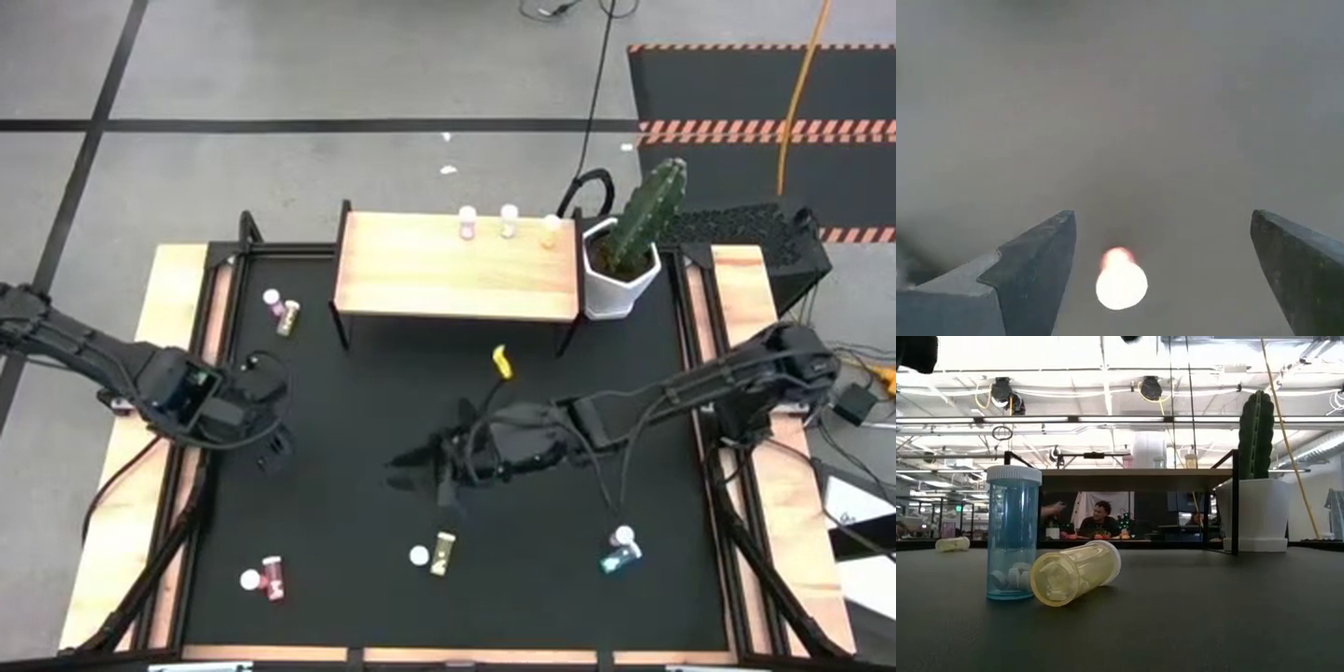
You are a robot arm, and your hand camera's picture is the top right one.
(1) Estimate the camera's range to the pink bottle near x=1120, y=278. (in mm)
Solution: 184 mm
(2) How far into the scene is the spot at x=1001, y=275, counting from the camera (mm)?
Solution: 62 mm
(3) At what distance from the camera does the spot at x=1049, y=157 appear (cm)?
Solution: 24.7 cm
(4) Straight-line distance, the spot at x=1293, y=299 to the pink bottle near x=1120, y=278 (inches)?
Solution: 4.7 in
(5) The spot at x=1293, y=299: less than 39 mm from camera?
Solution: no
